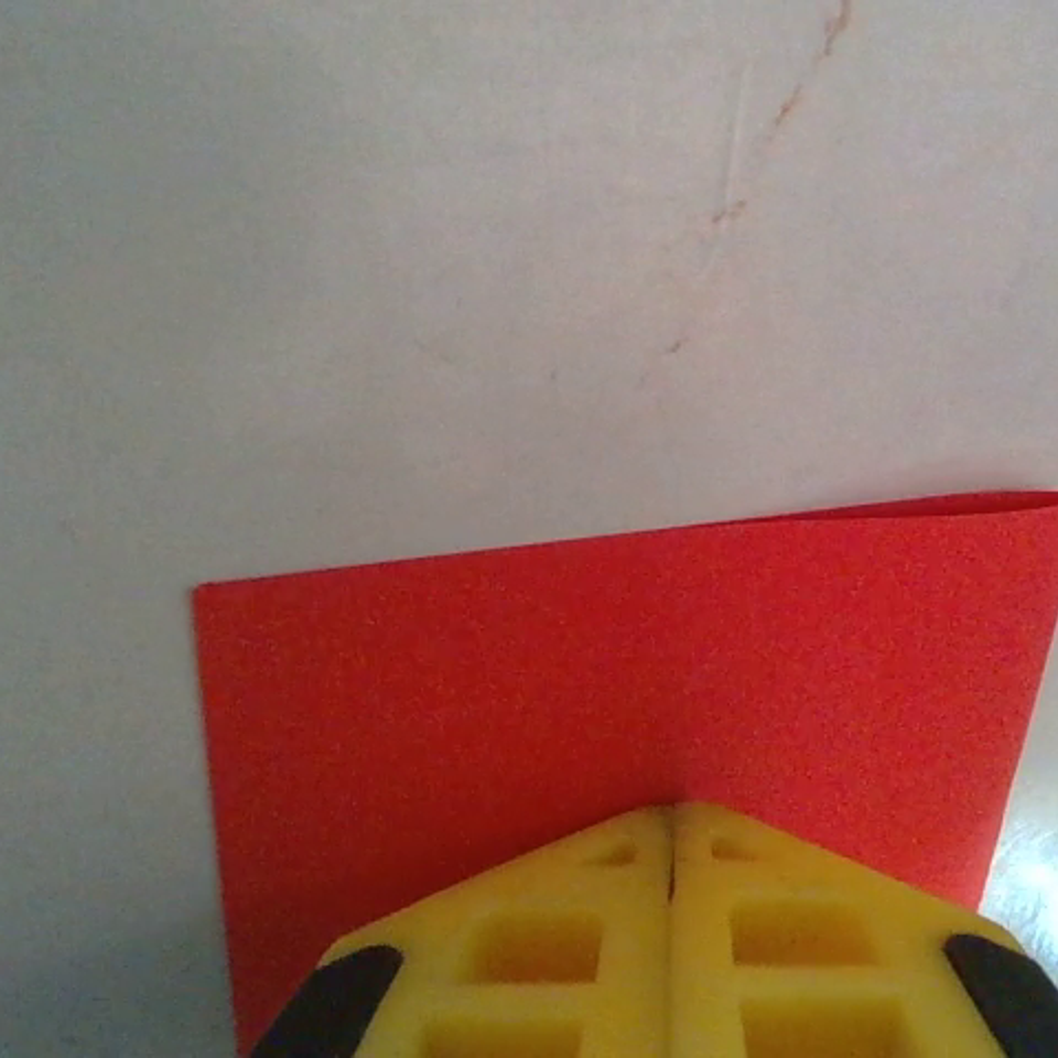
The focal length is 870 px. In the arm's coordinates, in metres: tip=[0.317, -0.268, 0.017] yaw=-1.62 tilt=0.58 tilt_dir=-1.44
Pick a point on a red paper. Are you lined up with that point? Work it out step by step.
Red paper: at (821, 673)
Where the gripper would land: (669, 847)
Error right in the image ≈ 0.019 m
Error up in the image ≈ 0.017 m
Image right, in the arm's axes = (cos(yaw), sin(yaw)) = (cos(-1.62), sin(-1.62)) = (-0.049, -0.999)
Image up, in the arm's axes = (-sin(yaw), cos(yaw)) = (0.999, -0.049)
Move = error right × image right + error up × image up = 0.019 × (-0.049, -0.999) + 0.017 × (0.999, -0.049) = (0.016, -0.020) m
Goal = tip + move = (0.317, -0.268) + (0.016, -0.020) = (0.333, -0.288) m
Length of the move = √(0.016² + (-0.020)²) = 0.026 m
Lined up (within 0.02 m)? 0.026 ≥ 0.02, so no
